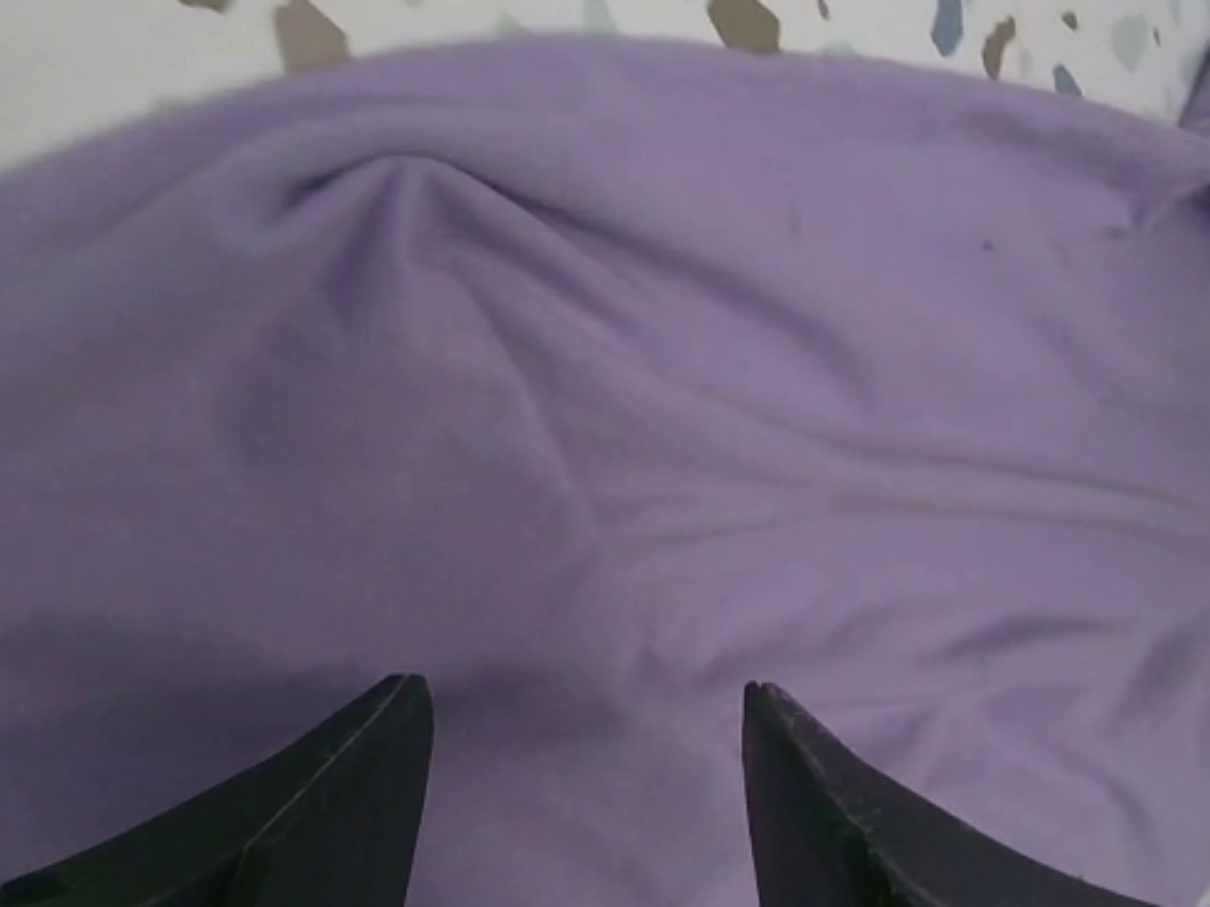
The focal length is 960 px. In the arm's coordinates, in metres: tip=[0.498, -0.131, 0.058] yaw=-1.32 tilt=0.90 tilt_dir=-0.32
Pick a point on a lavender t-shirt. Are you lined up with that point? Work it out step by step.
Lavender t-shirt: pixel (646, 407)
Spot straight below the gripper: (465, 644)
Gap right in the picture: about 0.042 m
Gap up in the picture: about 0.045 m
Picture right, in the arm's axes = (cos(yaw), sin(yaw)) = (cos(-1.32), sin(-1.32)) = (0.248, -0.969)
Picture up, in the arm's axes = (-sin(yaw), cos(yaw)) = (0.969, 0.248)
Move = gap right * picture right + gap up * picture up = 0.042 * (0.248, -0.969) + 0.045 * (0.969, 0.248) = (0.054, -0.030) m
Target = tip + move = (0.498, -0.131) + (0.054, -0.030) = (0.552, -0.161) m
Length of the move = sqrt(0.054^2 + (-0.030)^2) = 0.062 m
Lined up (within 0.02 m)? 0.062 >= 0.02, so no
